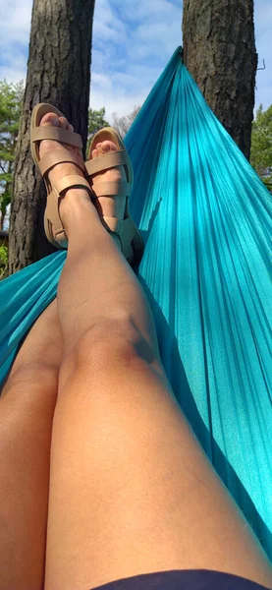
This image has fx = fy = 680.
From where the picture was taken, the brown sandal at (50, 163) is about 110.9 centimeters away.
